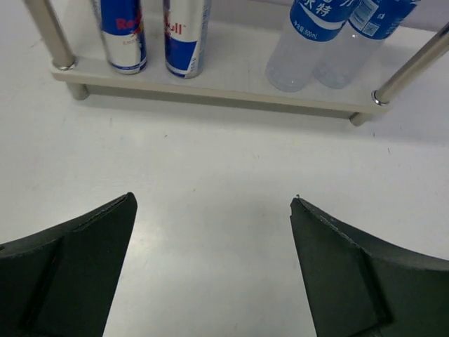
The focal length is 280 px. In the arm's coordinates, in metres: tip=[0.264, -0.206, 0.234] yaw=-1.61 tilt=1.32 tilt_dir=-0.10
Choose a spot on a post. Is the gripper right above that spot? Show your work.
Post: pixel (41, 10)
Spot straight below the gripper: (181, 256)
Offset right in the image ≈ -0.173 m
Offset up in the image ≈ 0.216 m
Image right, in the arm's axes = (cos(yaw), sin(yaw)) = (cos(-1.61), sin(-1.61)) = (-0.039, -0.999)
Image up, in the arm's axes = (-sin(yaw), cos(yaw)) = (0.999, -0.039)
Move = offset right × image right + offset up × image up = -0.173 × (-0.039, -0.999) + 0.216 × (0.999, -0.039) = (0.223, 0.164) m
New position = tip + move = (0.264, -0.206) + (0.223, 0.164) = (0.487, -0.042) m
Length of the move = √(0.223² + 0.164²) = 0.277 m
Lined up (within 0.02 m)? 0.277 ≥ 0.02, so no
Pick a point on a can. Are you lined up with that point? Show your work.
Can: pixel (186, 17)
Spot straight below the gripper: (181, 256)
Offset right in the image ≈ -0.026 m
Offset up in the image ≈ 0.222 m
Image right, in the arm's axes = (cos(yaw), sin(yaw)) = (cos(-1.61), sin(-1.61)) = (-0.039, -0.999)
Image up, in the arm's axes = (-sin(yaw), cos(yaw)) = (0.999, -0.039)
Move = offset right × image right + offset up × image up = -0.026 × (-0.039, -0.999) + 0.222 × (0.999, -0.039) = (0.223, 0.017) m
New position = tip + move = (0.264, -0.206) + (0.223, 0.017) = (0.487, -0.189) m
Length of the move = √(0.223² + 0.017²) = 0.224 m
Lined up (within 0.02 m)? 0.224 ≥ 0.02, so no
